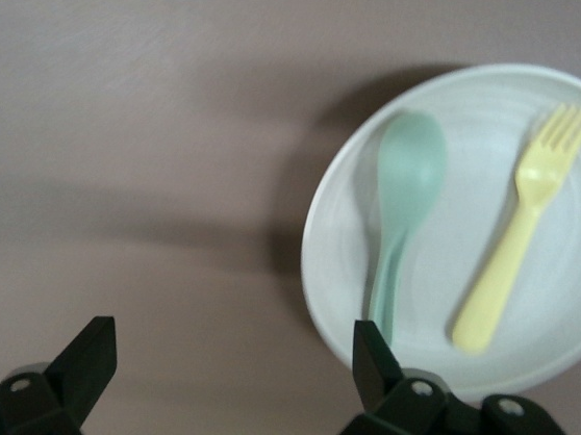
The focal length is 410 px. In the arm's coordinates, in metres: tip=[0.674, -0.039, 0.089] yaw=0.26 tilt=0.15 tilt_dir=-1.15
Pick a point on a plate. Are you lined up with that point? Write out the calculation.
Plate: pixel (332, 248)
Going straight down, the gripper lands at: (240, 255)
Error right in the picture ≈ 0.056 m
Error up in the picture ≈ 0.006 m
Picture right, in the arm's axes = (cos(yaw), sin(yaw)) = (cos(0.26), sin(0.26)) = (0.966, 0.257)
Picture up, in the arm's axes = (-sin(yaw), cos(yaw)) = (-0.257, 0.966)
Move = error right × picture right + error up × picture up = 0.056 × (0.966, 0.257) + 0.006 × (-0.257, 0.966) = (0.053, 0.020) m
New position = tip + move = (0.674, -0.039) + (0.053, 0.020) = (0.727, -0.019) m
Distance to move = √(0.053² + 0.020²) = 0.057 m
Lined up (within 0.02 m)? 0.057 ≥ 0.02, so no
